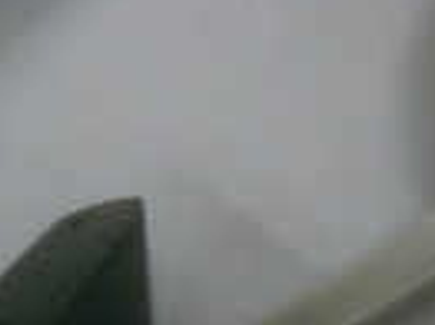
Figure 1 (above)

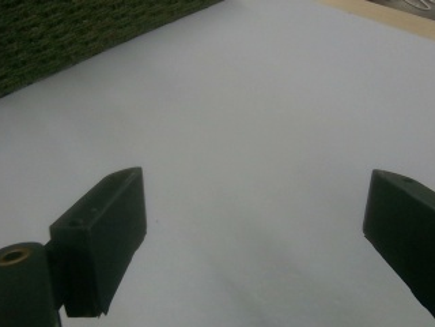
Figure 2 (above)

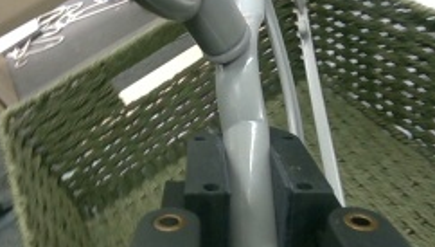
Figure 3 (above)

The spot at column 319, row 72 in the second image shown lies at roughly 0.31 m from the camera.
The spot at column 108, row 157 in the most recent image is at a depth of 0.33 m.
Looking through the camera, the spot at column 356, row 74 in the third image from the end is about 0.12 m away.
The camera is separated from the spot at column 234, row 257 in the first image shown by 0.11 m.
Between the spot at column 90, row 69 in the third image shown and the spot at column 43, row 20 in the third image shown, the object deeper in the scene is the spot at column 43, row 20 in the third image shown.
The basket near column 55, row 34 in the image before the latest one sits 0.33 m from the camera.
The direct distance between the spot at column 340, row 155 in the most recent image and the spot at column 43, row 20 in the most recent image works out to 2.17 m.
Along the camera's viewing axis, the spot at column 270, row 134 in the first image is 0.12 m out.
